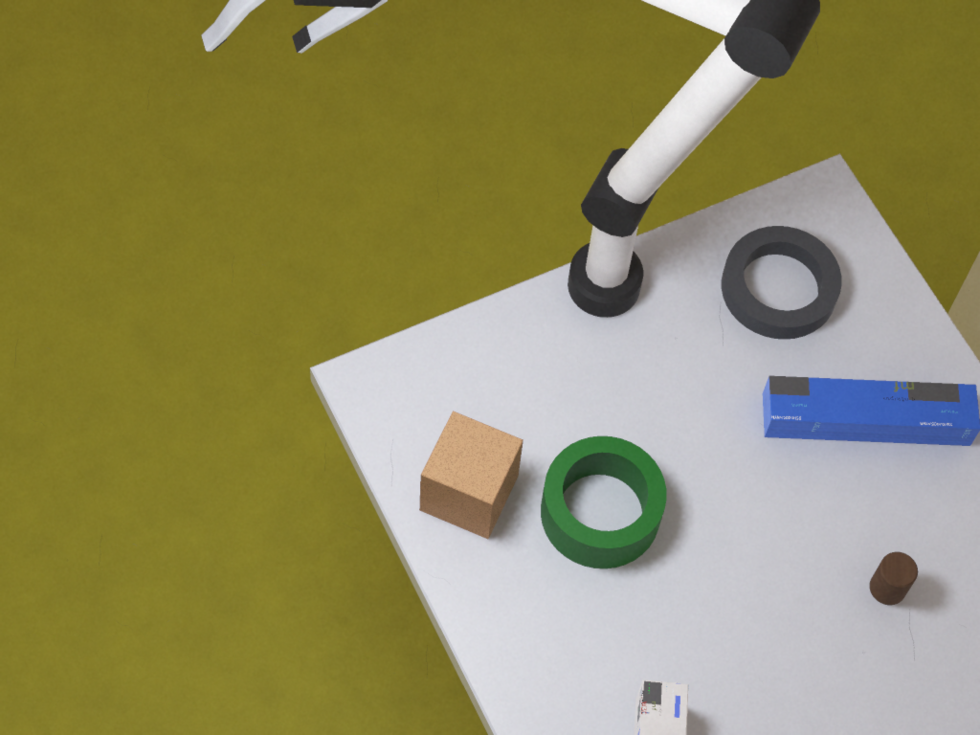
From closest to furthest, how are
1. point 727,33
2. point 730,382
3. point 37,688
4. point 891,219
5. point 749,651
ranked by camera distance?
point 727,33 < point 749,651 < point 730,382 < point 37,688 < point 891,219

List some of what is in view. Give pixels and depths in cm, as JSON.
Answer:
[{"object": "box", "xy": [870, 411], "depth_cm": 180.9}]

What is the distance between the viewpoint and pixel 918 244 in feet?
9.684

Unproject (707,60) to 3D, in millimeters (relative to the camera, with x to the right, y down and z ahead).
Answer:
(169, -239, 1539)

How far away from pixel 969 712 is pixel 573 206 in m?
1.380

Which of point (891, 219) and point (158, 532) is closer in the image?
point (158, 532)

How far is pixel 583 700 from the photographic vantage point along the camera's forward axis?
170.9cm

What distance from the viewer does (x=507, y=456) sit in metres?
1.726

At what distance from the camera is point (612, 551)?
68.16 inches

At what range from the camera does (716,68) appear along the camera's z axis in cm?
152.1

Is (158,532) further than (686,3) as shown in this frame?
Yes

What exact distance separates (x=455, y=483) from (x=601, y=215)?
0.883 ft

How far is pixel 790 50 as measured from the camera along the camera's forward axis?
4.750 feet

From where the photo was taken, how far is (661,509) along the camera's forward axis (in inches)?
68.63

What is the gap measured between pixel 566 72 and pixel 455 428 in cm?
143.5

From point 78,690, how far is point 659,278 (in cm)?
109.0

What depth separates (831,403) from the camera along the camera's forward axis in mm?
1811

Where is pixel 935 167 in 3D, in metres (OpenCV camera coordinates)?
(0.680, -0.304, 3.017)
